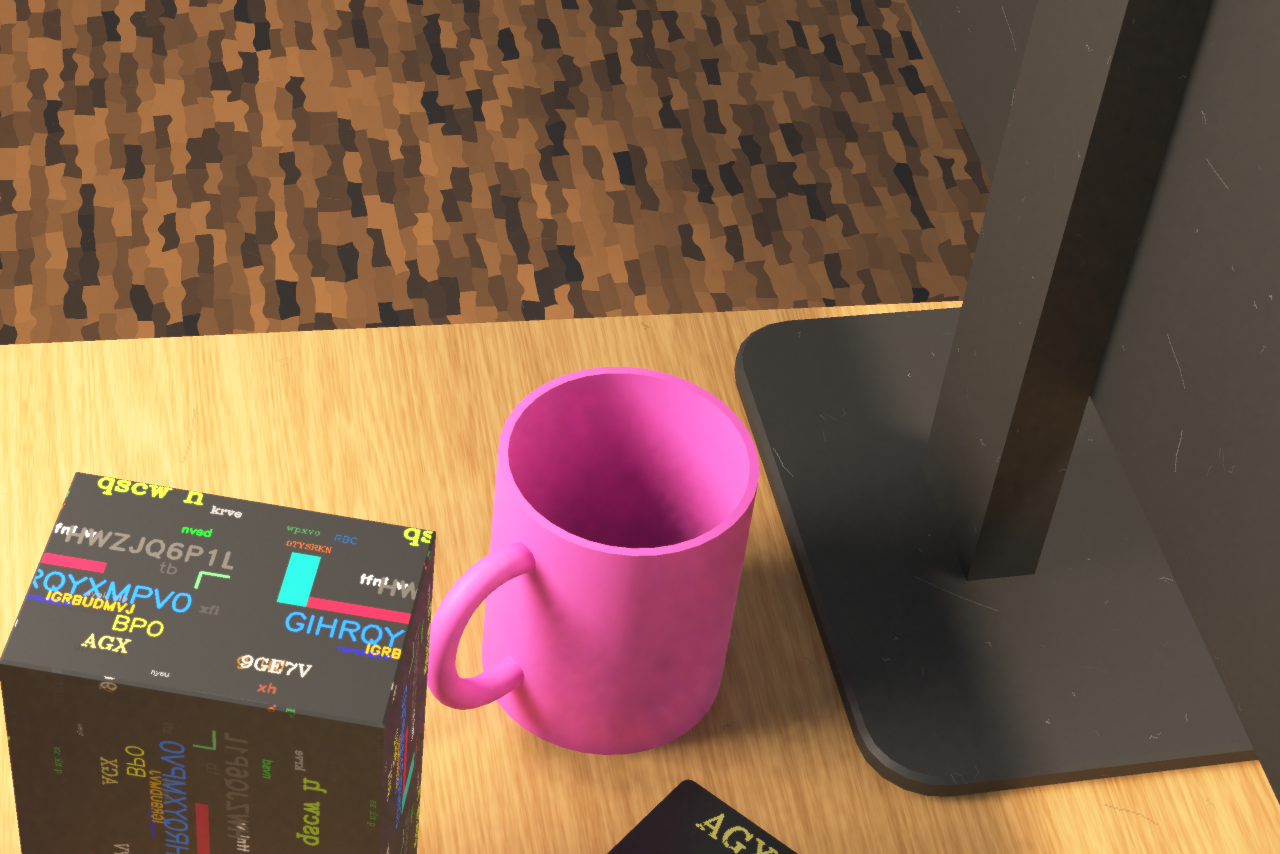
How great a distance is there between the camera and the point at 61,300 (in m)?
2.269

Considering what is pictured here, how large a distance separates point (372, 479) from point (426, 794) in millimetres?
138

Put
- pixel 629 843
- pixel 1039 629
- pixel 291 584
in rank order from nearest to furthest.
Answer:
pixel 291 584 → pixel 629 843 → pixel 1039 629

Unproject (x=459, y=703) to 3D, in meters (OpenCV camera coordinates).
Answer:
(-0.056, 0.086, 0.816)

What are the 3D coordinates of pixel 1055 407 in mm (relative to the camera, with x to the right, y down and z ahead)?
(135, -6, 846)

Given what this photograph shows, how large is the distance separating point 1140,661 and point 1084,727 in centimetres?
3.8

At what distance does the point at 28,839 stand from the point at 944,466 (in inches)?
14.41

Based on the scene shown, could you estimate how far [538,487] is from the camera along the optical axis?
2.806ft

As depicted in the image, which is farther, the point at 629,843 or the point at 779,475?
the point at 779,475

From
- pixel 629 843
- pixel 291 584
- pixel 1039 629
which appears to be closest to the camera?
pixel 291 584

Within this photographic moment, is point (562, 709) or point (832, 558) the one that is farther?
point (832, 558)

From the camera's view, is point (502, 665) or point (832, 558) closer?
point (502, 665)

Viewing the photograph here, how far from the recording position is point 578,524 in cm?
88.1

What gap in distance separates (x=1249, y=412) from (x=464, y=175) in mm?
1752

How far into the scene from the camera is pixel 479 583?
2.572ft

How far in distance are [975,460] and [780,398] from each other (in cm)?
9.9

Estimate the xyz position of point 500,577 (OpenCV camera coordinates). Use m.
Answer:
(-0.042, 0.045, 0.787)

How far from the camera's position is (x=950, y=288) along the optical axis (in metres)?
2.392

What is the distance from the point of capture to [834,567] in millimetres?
900

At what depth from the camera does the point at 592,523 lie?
34.73 inches

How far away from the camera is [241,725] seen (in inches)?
25.01

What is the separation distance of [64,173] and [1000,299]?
5.512 feet

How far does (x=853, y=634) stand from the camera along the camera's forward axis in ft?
2.886
